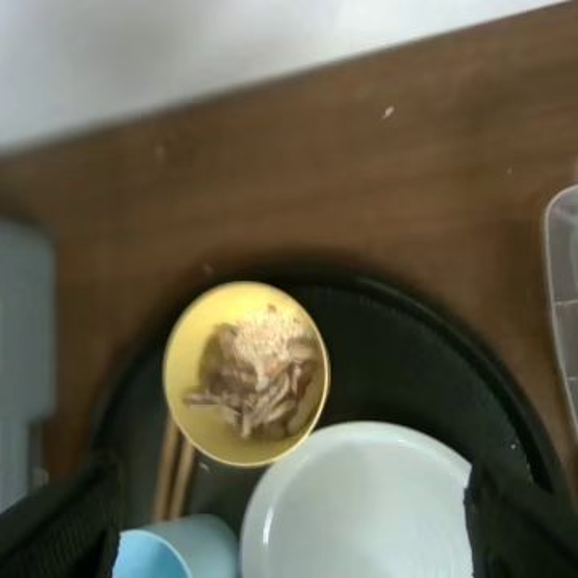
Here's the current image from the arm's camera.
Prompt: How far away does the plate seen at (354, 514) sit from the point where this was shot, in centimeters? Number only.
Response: 35

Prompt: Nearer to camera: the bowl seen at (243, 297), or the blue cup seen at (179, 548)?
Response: blue cup

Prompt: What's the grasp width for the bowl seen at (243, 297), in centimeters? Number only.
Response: 12

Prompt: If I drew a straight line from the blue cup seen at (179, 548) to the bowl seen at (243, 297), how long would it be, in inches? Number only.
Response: 6

